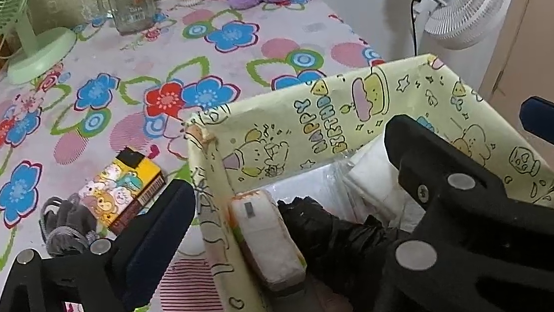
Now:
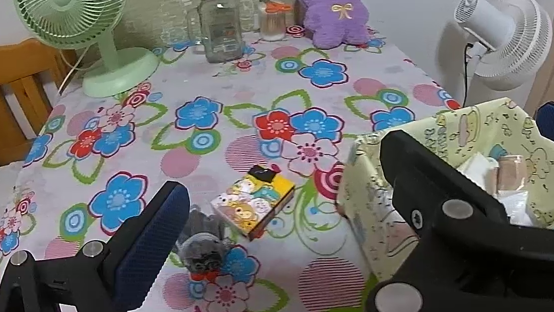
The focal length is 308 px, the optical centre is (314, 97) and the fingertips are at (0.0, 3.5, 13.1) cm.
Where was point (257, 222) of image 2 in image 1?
[117, 214]
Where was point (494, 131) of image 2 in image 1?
[415, 100]
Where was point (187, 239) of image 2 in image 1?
[50, 233]
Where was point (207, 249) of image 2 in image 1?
[64, 245]
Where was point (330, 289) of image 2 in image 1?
[192, 298]
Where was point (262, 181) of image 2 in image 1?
[128, 167]
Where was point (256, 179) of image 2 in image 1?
[123, 164]
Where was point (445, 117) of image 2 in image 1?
[326, 84]
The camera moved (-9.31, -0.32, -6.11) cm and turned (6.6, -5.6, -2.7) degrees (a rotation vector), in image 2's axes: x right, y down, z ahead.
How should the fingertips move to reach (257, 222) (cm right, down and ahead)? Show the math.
Same point in image 1: (117, 214)
Lens distortion: too large to triangulate
Depth ≈ 26.2 cm
Right of the camera ≈ -5.2 cm
Down from the camera ≈ 11.4 cm
Offset = (right, down, depth) - fingertips = (-5.2, 11.4, 26.2) - (0.0, 3.5, 13.1) = (-5.2, 7.9, 13.1) cm
Between the fingers? no
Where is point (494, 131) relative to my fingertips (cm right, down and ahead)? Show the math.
Same point in image 1: (415, 100)
Lens distortion: too large to triangulate
Depth ≈ 30.3 cm
Right of the camera ≈ 20.4 cm
Down from the camera ≈ 3.9 cm
Offset = (right, down, depth) - fingertips = (20.4, 3.9, 30.3) - (0.0, 3.5, 13.1) = (20.4, 0.4, 17.2) cm
Between the fingers? no
